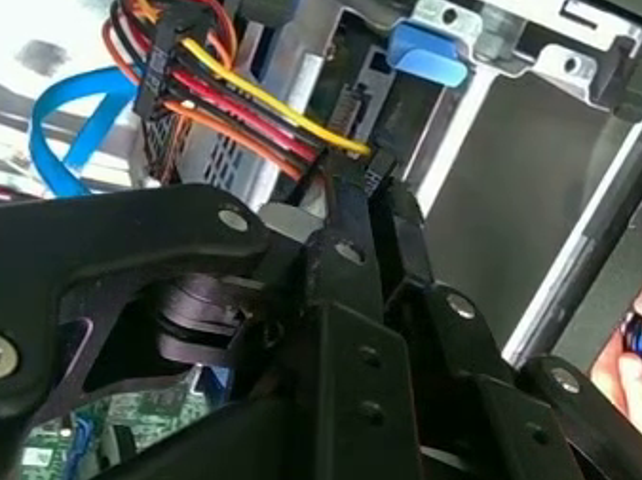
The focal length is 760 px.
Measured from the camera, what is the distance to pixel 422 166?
7.41 inches

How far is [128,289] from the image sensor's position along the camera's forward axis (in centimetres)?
9.8

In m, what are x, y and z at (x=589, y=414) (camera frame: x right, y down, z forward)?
(0.041, 0.027, 0.116)

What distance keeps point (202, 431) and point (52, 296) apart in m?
0.022

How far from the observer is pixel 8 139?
306mm

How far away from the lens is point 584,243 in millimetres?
199

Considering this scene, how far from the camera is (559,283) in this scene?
203 mm

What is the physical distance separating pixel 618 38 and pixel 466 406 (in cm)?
10.7

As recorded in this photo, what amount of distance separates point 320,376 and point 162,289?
34mm

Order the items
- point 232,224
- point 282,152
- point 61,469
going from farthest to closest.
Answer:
point 61,469, point 282,152, point 232,224

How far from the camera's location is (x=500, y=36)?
6.72 inches

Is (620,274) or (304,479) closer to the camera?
(304,479)

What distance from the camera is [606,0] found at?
0.516 feet

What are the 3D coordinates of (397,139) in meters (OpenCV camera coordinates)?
(0.018, -0.024, 0.182)

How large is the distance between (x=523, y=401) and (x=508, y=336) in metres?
0.111

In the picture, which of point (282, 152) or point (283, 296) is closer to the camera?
point (283, 296)

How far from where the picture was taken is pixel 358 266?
0.126 meters

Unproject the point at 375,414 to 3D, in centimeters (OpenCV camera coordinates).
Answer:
(0.6, 2.0, 8.6)

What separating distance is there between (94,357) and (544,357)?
7.4cm

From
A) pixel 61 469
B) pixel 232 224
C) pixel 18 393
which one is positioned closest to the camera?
pixel 18 393

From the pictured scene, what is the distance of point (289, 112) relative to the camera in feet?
0.550
